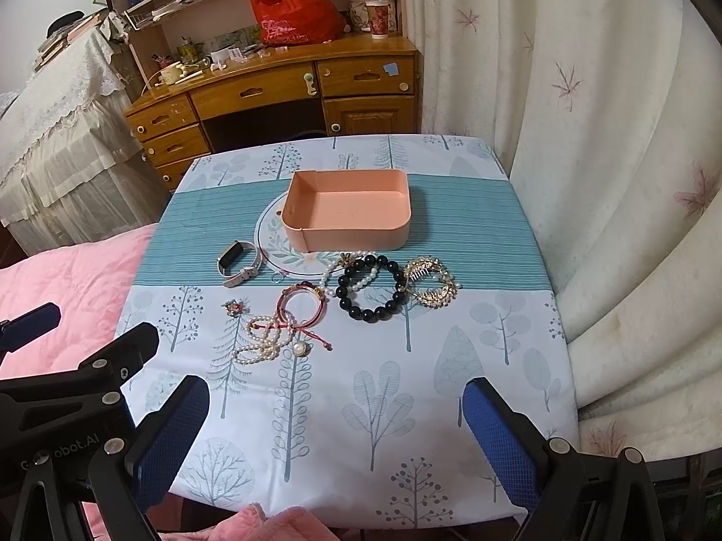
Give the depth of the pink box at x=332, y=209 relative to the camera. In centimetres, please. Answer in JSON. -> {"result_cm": 50.6}
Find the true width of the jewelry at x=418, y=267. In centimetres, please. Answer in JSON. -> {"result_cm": 8.0}
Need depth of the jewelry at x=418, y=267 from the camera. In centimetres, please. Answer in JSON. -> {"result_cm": 41.7}
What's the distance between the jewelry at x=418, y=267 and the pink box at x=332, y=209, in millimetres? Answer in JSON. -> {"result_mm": 185}
